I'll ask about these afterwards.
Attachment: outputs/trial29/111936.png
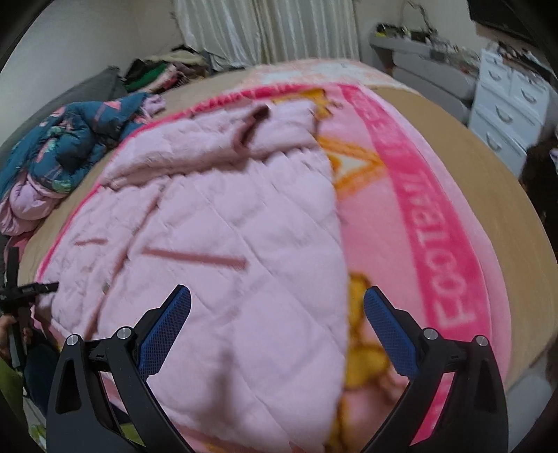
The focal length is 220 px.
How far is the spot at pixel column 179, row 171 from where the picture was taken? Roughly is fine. 35 cm or so.
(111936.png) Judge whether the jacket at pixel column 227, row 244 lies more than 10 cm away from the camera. yes
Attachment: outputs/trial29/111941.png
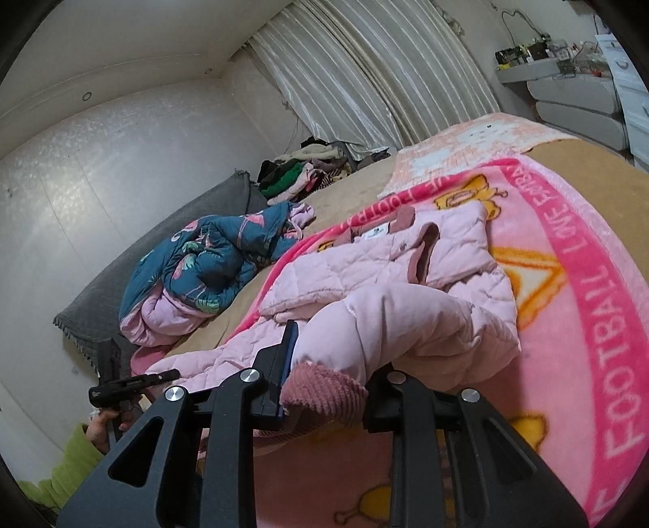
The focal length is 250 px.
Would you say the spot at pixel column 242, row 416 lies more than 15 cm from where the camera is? no
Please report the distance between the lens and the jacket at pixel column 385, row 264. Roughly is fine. Around 41 cm.
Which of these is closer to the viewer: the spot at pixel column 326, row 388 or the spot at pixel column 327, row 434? the spot at pixel column 326, row 388
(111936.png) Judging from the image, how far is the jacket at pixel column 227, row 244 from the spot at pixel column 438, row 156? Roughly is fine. Close to 39 cm.
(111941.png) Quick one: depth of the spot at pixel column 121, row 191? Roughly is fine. Somewhere near 149 cm.
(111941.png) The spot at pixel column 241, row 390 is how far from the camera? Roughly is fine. Depth: 7 cm.
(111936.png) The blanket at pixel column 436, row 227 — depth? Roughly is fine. Its depth is about 21 cm.
